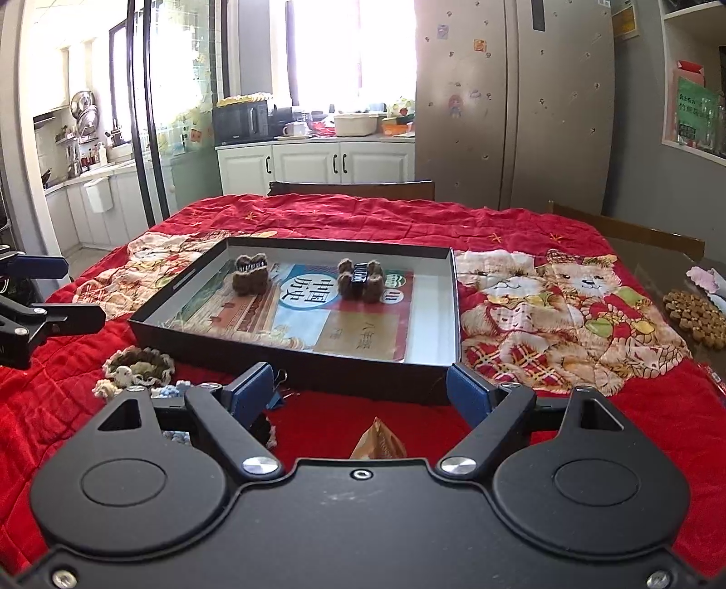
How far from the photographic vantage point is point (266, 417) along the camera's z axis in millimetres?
236

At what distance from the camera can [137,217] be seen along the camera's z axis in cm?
225.6

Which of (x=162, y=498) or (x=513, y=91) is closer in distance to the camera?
(x=162, y=498)

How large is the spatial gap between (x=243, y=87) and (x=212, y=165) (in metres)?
0.663

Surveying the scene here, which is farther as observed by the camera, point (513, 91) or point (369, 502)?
point (513, 91)

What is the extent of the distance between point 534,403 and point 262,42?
2.717 meters

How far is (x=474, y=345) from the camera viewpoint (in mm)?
310

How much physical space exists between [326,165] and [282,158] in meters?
0.296

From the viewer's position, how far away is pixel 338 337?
322 mm

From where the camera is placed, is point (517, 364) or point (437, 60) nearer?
point (517, 364)

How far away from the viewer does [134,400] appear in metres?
0.072

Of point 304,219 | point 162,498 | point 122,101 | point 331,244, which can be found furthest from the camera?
point 122,101

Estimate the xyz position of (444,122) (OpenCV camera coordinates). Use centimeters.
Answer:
(35.8, -70.2, 130.1)

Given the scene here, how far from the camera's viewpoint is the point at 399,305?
364mm

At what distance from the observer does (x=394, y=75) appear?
194.6cm

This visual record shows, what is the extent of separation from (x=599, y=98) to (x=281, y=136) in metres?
1.820

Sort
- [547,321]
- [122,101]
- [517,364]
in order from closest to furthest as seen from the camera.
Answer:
[517,364]
[547,321]
[122,101]

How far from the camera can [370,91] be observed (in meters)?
2.042

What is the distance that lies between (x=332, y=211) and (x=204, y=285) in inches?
12.55

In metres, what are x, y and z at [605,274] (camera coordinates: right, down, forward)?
(0.367, -0.017, 0.411)

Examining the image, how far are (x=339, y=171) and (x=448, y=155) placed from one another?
0.745m

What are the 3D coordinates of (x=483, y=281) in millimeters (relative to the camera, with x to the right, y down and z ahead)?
(156, -6, 412)

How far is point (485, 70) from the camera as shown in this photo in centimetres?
113.3
